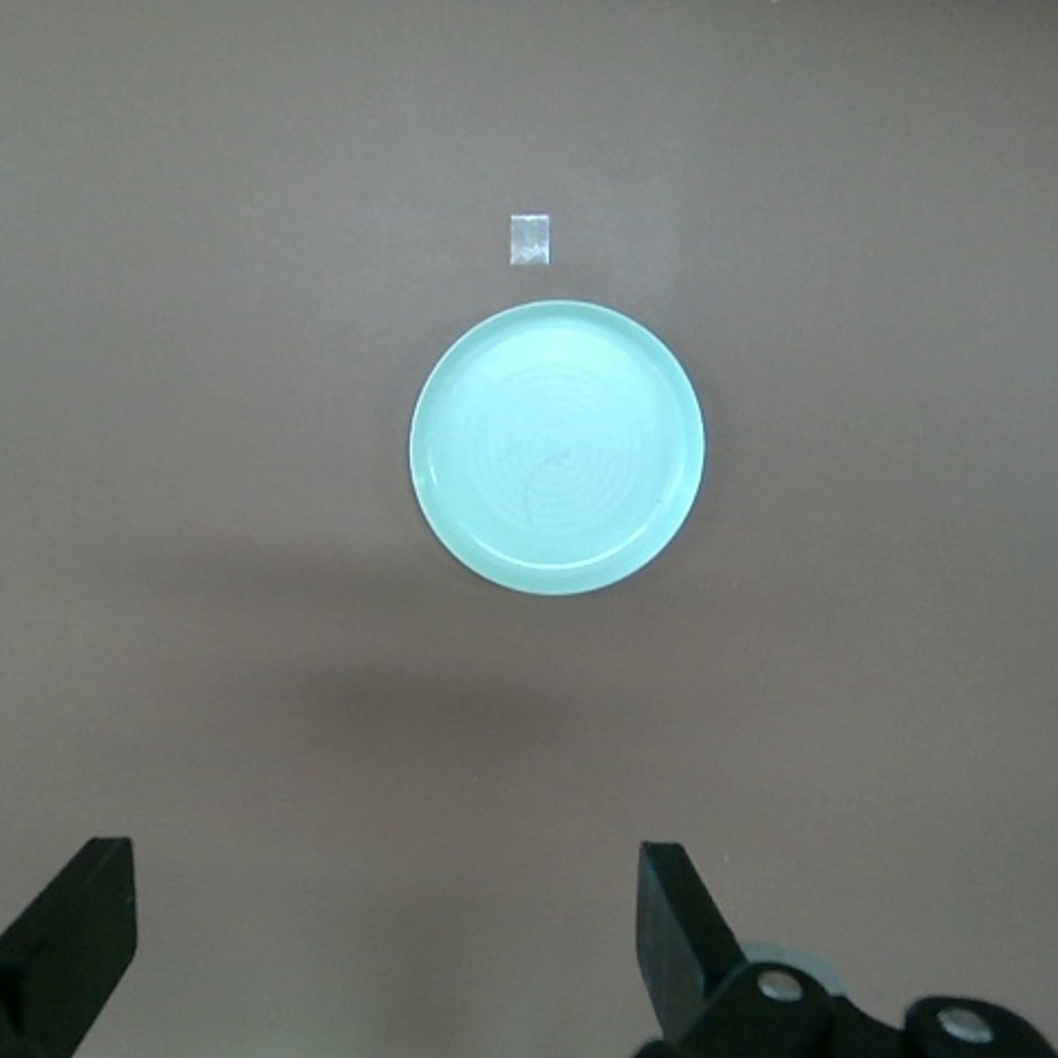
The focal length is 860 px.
> I need the width of the pale mint-green plate located at (x=556, y=424). (in mm)
186 millimeters.
